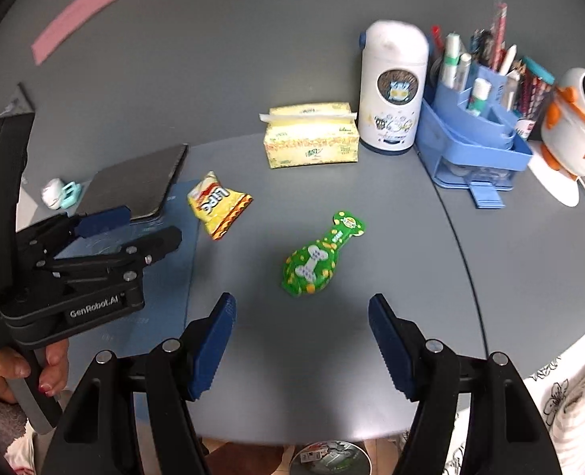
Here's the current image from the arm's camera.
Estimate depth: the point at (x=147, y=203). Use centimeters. Approximately 30 centimeters
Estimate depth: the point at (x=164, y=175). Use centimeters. Approximately 33 centimeters
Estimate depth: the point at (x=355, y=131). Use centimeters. Approximately 28 centimeters
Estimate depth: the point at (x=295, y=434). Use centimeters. Approximately 16 centimeters
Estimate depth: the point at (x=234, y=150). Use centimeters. Approximately 36 centimeters
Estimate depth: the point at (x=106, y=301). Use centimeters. Approximately 9 centimeters
